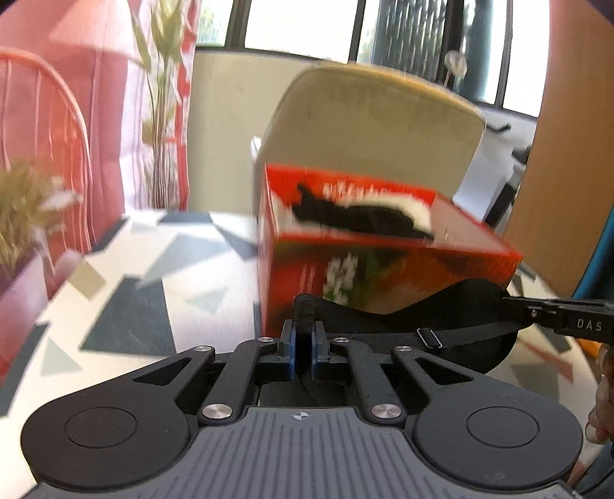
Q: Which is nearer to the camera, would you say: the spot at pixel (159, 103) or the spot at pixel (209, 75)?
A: The spot at pixel (159, 103)
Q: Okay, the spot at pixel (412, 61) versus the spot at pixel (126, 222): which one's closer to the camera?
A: The spot at pixel (126, 222)
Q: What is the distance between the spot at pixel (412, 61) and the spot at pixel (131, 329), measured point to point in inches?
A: 88.1 inches
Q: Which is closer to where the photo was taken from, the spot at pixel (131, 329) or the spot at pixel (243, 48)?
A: The spot at pixel (131, 329)
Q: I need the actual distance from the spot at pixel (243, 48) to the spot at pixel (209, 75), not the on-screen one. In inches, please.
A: 11.4 inches
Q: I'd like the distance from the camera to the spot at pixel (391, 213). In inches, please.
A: 15.1 inches
